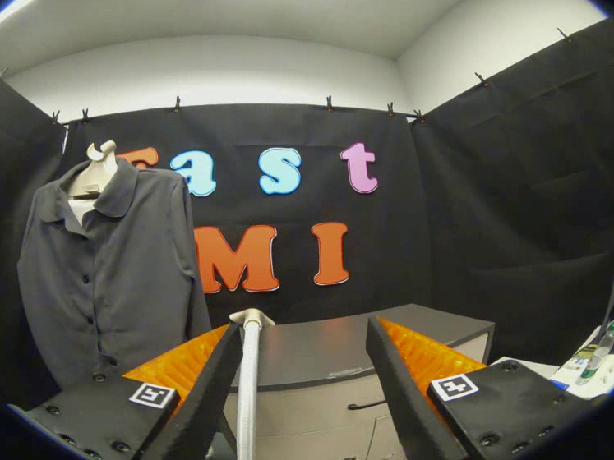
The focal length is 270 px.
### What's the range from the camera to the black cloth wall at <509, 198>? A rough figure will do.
95 cm

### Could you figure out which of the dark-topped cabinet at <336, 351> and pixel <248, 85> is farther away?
pixel <248, 85>

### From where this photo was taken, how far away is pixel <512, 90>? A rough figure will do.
78 cm

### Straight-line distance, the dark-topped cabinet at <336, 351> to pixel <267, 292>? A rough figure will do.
74 cm

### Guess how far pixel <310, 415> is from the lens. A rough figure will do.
35 cm

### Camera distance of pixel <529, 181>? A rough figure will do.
83 cm

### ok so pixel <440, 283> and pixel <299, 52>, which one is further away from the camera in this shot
pixel <299, 52>

